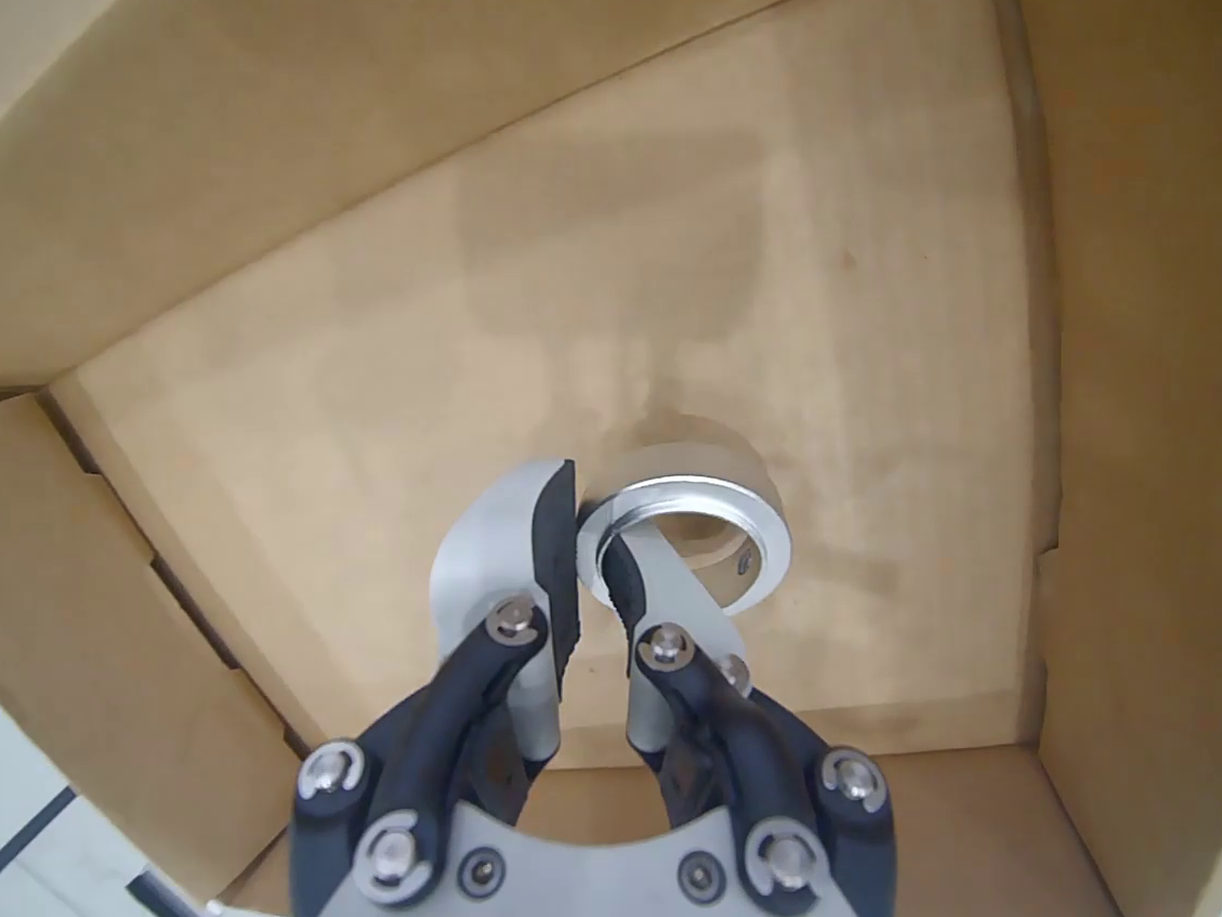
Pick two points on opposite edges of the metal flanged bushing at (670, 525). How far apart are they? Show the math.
Actual size ≈ 4.8 cm
Edges: (579, 520), (789, 533)
Apparent size = √((789 - 579)² + (533 - 520)²) = 210 px
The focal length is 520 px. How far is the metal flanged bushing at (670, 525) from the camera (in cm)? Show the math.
Depth = focal length · actual size / apparent size = 520 · 4.8 / 210 = 11.9 cm
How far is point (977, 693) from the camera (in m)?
0.149
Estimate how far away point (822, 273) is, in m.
0.110
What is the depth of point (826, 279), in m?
0.111
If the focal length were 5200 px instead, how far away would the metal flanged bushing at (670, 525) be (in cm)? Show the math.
Depth = focal length · actual size / apparent size = 5200 · 4.8 / 210 = 118.9 cm
